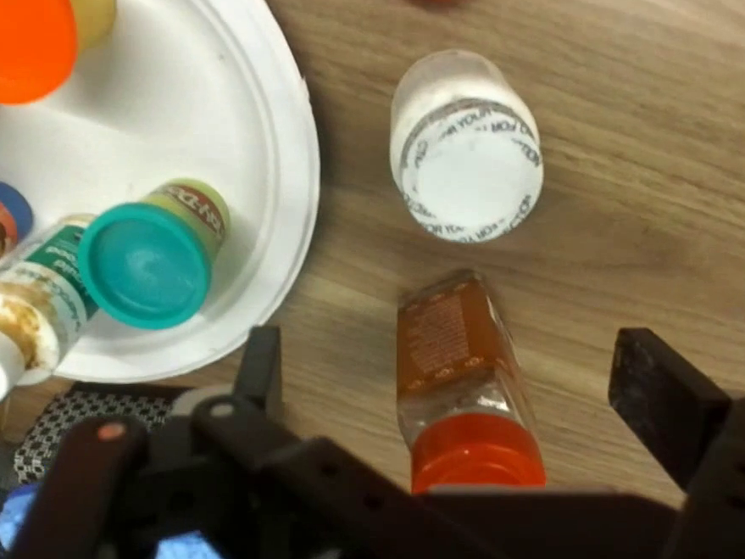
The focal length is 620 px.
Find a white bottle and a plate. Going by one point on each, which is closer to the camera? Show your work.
White bottle: pixel (466, 163), depth ≈ 17.4 cm
Plate: pixel (180, 103), depth ≈ 25.8 cm
Comparison: 17.4 < 25.8
Answer: white bottle
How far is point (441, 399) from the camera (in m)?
0.215
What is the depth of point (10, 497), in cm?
27.5
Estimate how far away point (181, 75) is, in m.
0.252
